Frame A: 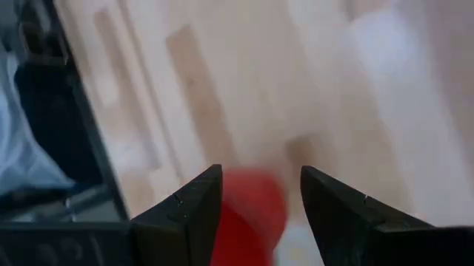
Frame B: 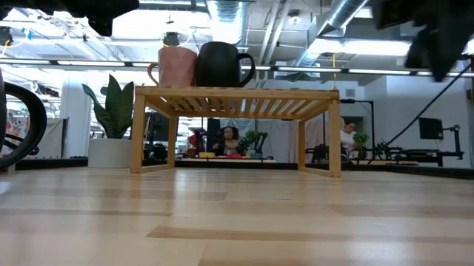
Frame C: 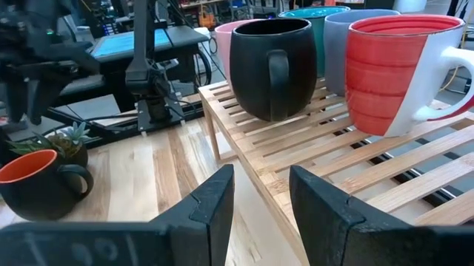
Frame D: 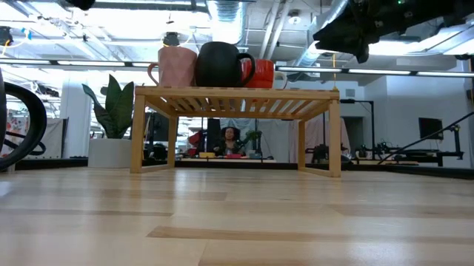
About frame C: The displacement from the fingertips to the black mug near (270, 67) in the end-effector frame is two centimetres right, three centimetres up and fifteen centimetres forward.
